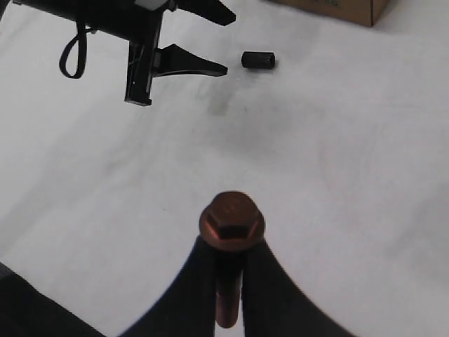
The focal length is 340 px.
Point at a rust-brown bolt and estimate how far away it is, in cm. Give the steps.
Pixel: (231, 221)
Edges: (211, 203), (253, 245)
Span in pixels = √((253 − 211)² + (245 − 203)²) = 59 px
Actual span ≈ 1.6 cm
Depth = focal length × actual span ÷ span in pixels = 340 × 1.6 ÷ 59 = 9.2 cm
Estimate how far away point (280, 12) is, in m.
0.410
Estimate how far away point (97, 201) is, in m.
0.409
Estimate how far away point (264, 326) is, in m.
0.067
